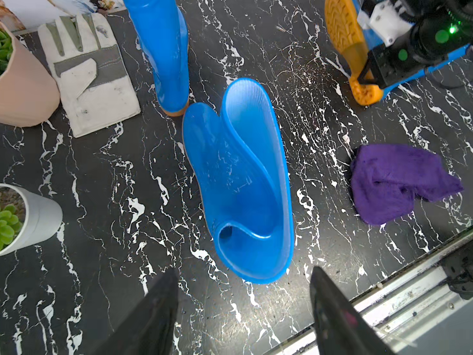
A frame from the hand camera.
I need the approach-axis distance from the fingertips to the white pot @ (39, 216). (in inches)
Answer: About 7.2 inches, forward only.
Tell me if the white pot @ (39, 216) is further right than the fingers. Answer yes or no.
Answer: No
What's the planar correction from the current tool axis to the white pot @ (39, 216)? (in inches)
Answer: It's 11.7 inches left and 4.9 inches down in the gripper's frame.
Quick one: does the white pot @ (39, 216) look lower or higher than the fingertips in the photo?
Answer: The white pot @ (39, 216) is higher in the photo.
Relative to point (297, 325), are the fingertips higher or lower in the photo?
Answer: In the photo, the fingertips appear higher than point (297, 325).
